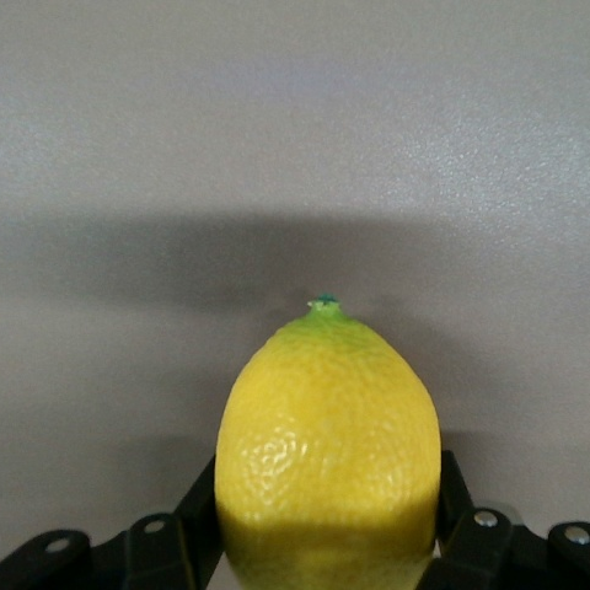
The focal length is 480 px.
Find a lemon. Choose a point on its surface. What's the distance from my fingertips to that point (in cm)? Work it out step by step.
Where the fingertips would meet: pixel (334, 470), depth ~ 16.4 cm
Lemon: pixel (328, 454), depth ~ 10.8 cm
Ahead = object depth - fingertip depth = 10.8 - 16.4 = -5.6 cm
Right of the fingertips ~ 0.2 cm
Down from the fingertips ~ -2.4 cm
Distance = sqrt(ahead**2 + right**2 + down**2) = sqrt((-5.6)**2 + 0.2**2 + (-2.4)**2) = 6.1 cm
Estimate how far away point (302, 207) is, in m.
0.151
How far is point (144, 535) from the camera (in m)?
0.108
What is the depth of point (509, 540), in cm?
10.6
